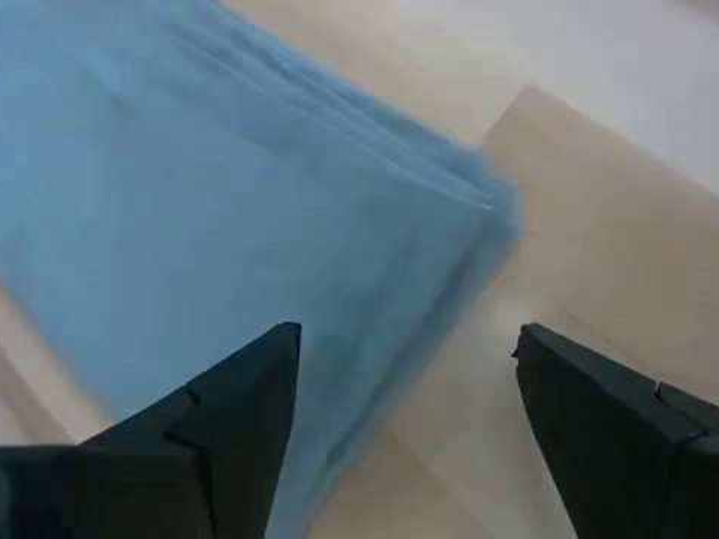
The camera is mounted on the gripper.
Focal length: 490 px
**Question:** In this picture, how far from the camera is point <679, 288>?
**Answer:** 10.0 cm

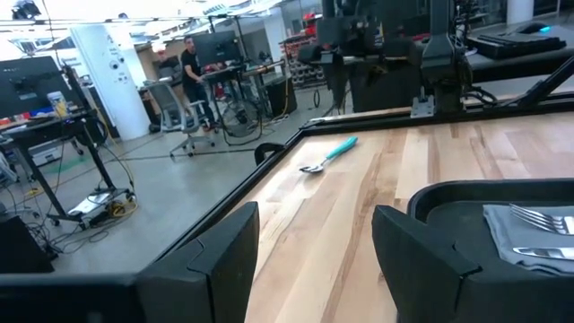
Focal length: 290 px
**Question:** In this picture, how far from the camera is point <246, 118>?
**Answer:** 416.3 cm

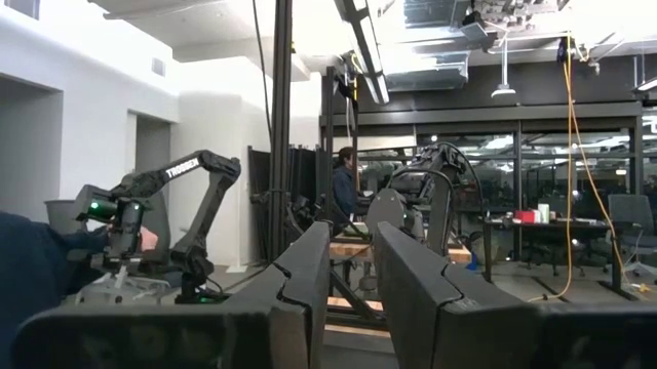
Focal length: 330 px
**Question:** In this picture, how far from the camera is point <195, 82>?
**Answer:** 432.1 cm

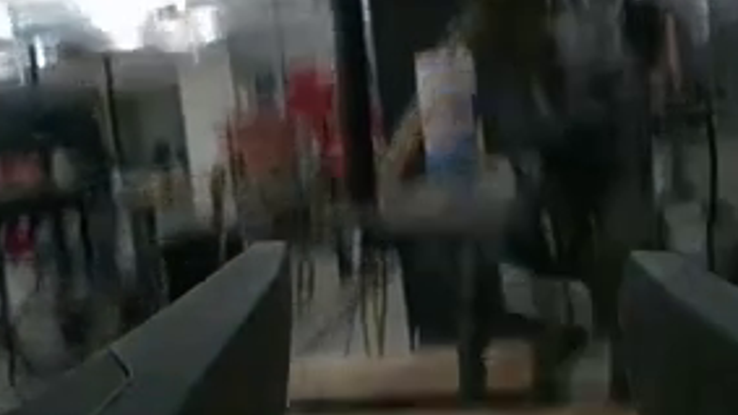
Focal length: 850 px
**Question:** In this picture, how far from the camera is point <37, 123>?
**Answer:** 420.9 cm

